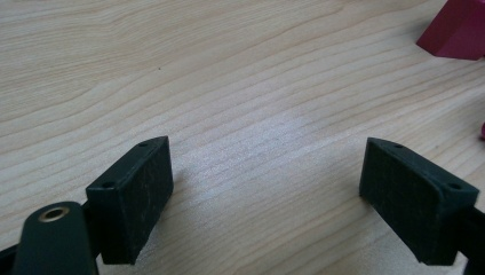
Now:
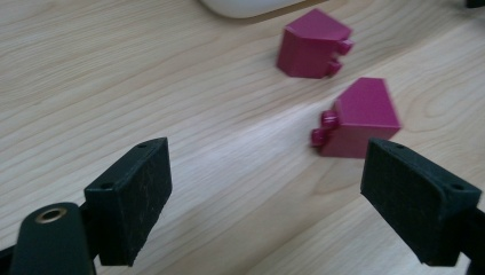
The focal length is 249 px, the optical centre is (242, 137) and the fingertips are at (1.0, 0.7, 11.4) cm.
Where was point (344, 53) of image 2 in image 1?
out of view
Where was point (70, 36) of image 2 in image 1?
[183, 0]
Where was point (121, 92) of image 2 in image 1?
[244, 61]
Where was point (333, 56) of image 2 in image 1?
out of view
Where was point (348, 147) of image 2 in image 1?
out of view
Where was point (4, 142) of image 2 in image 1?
[130, 107]
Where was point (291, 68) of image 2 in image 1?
[441, 45]
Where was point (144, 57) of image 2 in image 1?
[263, 26]
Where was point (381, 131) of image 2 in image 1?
out of view
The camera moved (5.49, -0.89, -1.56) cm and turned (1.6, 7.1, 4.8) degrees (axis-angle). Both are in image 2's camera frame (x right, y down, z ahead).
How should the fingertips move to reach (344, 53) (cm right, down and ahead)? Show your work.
Match in image 1: out of view, so can't triangulate
Depth by eye ≈ 14.9 cm
Right of the camera = (x − centre x) × depth / focal length = (344 − 242) × 14.9 / 249 = 6.1 cm
Down from the camera = (y − centre y) × depth / focal length = (53 − 137) × 14.9 / 249 = -5.0 cm
Offset = (right, down, depth) − fingertips = (6.1, -5.0, 14.9) − (1.0, 0.7, 11.4) = (5.1, -5.7, 3.5) cm
If I closed now, would that point be between the fingertips? no
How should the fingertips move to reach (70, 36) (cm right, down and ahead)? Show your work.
Match in image 1: (183, 0)
Lens distortion: small
Without the rotation = (183, 0) rotated by (-1.6, -7.1, -4.8) degrees = (139, 10)
Parallax in x = 139 − 70 = 69 px
Pixels from centre = 139 − 242 = -103 px
Depth = (focal length × move right − pixels from centre × move ahead) / parallax = (249 × 5.49 − (-103) × (-1.56)) / 69 = (1367.01 − 160.68) / 69 = 1206.33 / 69 = 17.5 cm
Right of the camera ≈ -12.3 cm
Down from the camera ≈ -7.2 cm
Offset = (right, down, depth) − fingertips = (-12.3, -7.2, 17.5) − (1.0, 0.7, 11.4) = (-13.3, -7.9, 6.1) cm
If I closed now, would that point be between the fingertips? no
